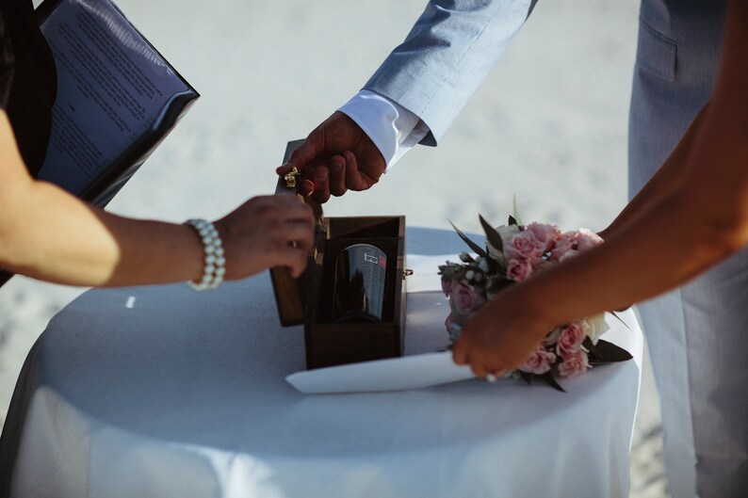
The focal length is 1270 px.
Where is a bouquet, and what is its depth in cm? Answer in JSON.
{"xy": [520, 265], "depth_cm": 130.0}
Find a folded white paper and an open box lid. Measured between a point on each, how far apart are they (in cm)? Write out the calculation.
Folded white paper: at (382, 374), depth ≈ 124.8 cm
Open box lid: at (282, 274), depth ≈ 128.2 cm
Gap across the image ≈ 14.0 cm
Depth gap = 128.2 − 124.8 = 3.4 cm
Distance = √(gap across the image² + depth gap²) = √(14.0² + 3.4²) = 14.4 cm
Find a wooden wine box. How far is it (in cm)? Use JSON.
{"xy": [321, 289], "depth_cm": 138.1}
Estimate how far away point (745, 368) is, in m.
1.722
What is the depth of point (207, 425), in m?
1.256
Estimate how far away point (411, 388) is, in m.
1.292
